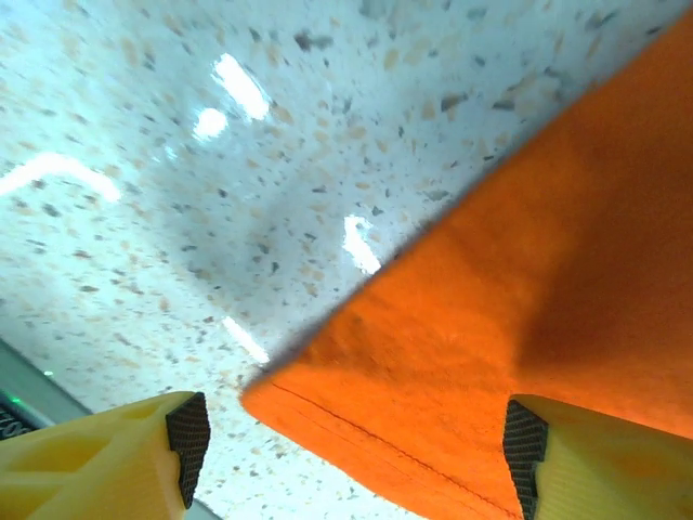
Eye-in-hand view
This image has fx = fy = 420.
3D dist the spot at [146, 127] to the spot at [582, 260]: 9.3 centimetres.
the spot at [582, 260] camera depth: 8.4 centimetres.
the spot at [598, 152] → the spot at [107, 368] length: 14.3 centimetres.
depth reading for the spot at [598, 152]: 7.3 centimetres.
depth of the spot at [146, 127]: 8.7 centimetres.
